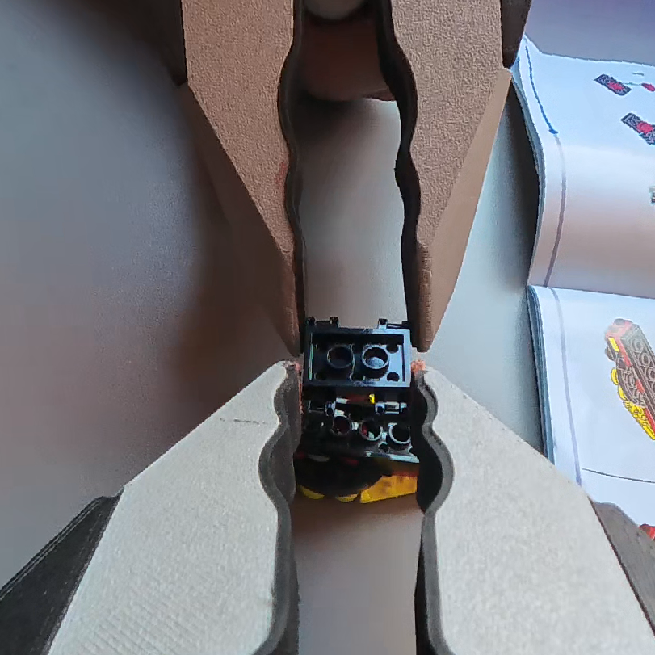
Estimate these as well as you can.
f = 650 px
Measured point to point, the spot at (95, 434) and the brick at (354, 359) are 7.7 cm apart.
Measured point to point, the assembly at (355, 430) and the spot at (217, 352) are 6.5 cm apart.
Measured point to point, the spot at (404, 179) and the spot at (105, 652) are 12.5 cm apart.
